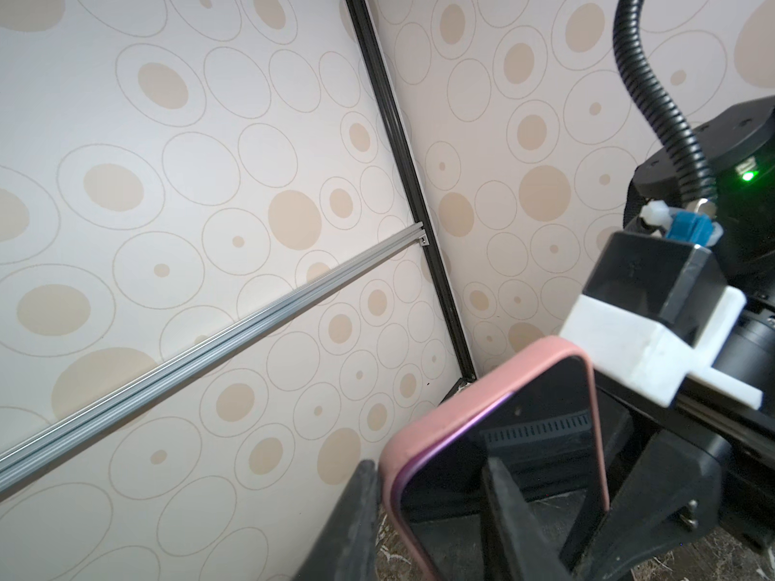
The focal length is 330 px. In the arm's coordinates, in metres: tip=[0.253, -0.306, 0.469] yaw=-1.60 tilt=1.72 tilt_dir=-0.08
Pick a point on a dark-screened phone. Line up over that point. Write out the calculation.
Dark-screened phone: at (537, 427)
Going straight down, the gripper lands at: (426, 478)
Gap right in the image ≈ 0.036 m
Gap up in the image ≈ 0.009 m
Image right, in the arm's axes = (cos(yaw), sin(yaw)) = (cos(-1.60), sin(-1.60)) = (-0.029, -1.000)
Image up, in the arm's axes = (-sin(yaw), cos(yaw)) = (1.000, -0.029)
Move = gap right × image right + gap up × image up = 0.036 × (-0.029, -1.000) + 0.009 × (1.000, -0.029) = (0.008, -0.036) m
Target = tip + move = (0.253, -0.306) + (0.008, -0.036) = (0.261, -0.342) m
Distance to move = √(0.008² + (-0.036)²) = 0.037 m
Already lined up (within 0.02 m)? 0.037 ≥ 0.02, so no
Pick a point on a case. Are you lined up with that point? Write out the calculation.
Case: at (472, 397)
Going straight down, the gripper lands at: (426, 478)
Gap right in the image ≈ 0.020 m
Gap up in the image ≈ 0.007 m
Image right, in the arm's axes = (cos(yaw), sin(yaw)) = (cos(-1.60), sin(-1.60)) = (-0.029, -1.000)
Image up, in the arm's axes = (-sin(yaw), cos(yaw)) = (1.000, -0.029)
Move = gap right × image right + gap up × image up = 0.020 × (-0.029, -1.000) + 0.007 × (1.000, -0.029) = (0.006, -0.020) m
Target = tip + move = (0.253, -0.306) + (0.006, -0.020) = (0.259, -0.326) m
Distance to move = √(0.006² + (-0.020)²) = 0.021 m
Lined up (within 0.02 m)? 0.021 ≥ 0.02, so no
